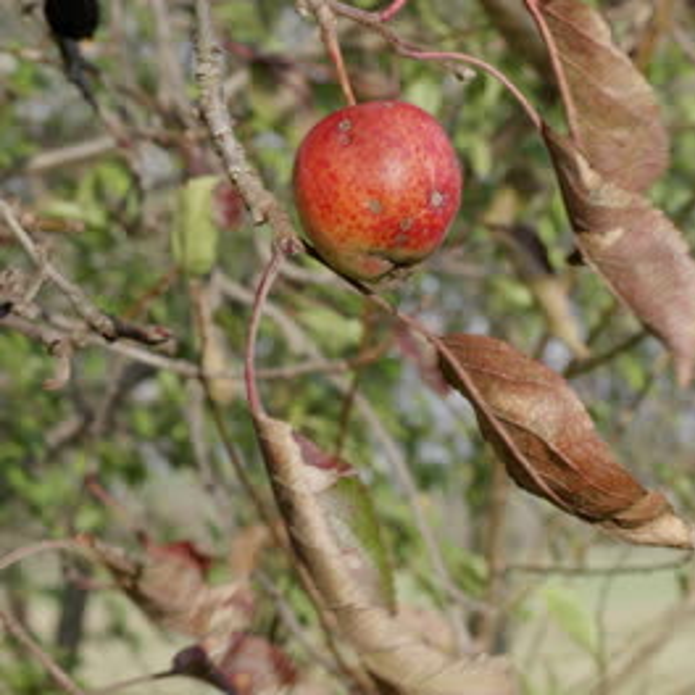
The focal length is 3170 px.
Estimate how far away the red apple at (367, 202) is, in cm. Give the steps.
Edges: (375, 100), (375, 282)
Real size ≈ 4.6 cm
Apparent size = 282 - 100 = 182 px
Distance from the camera = focal length × real size / apparent size = 3170 × 4.6 / 182 = 80.1 cm
